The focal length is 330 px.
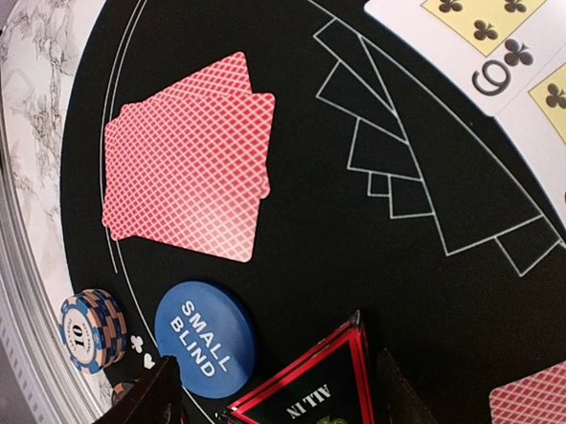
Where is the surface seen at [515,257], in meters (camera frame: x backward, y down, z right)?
(-0.083, 0.014, 0.071)

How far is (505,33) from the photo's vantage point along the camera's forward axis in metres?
0.085

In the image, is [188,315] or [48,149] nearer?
[188,315]

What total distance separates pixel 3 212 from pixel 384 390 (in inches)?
12.32

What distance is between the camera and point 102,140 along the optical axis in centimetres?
15.7

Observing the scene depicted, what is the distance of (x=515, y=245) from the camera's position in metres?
0.083

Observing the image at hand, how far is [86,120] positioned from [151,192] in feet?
0.257

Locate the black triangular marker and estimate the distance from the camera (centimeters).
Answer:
[306, 396], 9.9 centimeters

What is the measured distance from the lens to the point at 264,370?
11.2cm

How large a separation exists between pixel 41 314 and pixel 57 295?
0.036 m

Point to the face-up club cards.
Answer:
(485, 27)

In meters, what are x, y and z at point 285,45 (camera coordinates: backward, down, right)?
(-0.118, -0.065, 0.001)

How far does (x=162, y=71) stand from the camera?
0.143 m

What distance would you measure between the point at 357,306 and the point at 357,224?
0.027m

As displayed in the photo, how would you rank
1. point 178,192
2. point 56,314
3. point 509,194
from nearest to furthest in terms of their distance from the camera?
point 509,194
point 178,192
point 56,314

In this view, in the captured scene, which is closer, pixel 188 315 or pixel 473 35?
pixel 473 35

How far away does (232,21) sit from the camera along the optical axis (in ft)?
0.423

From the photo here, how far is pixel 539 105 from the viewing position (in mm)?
81

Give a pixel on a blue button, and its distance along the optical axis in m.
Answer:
[204, 338], 0.118 m

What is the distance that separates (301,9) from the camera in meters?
0.116
